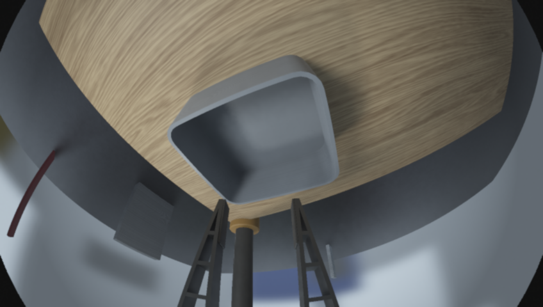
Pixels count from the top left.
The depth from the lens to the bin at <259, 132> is 27.9 cm.
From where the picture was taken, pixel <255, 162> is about 32.4 cm away.
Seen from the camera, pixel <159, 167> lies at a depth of 33.3 cm.
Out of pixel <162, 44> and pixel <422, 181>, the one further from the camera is pixel <422, 181>.
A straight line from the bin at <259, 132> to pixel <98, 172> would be 217.6 cm long.
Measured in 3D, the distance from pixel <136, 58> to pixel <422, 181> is 244.1 cm.
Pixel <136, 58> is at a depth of 18.0 cm.
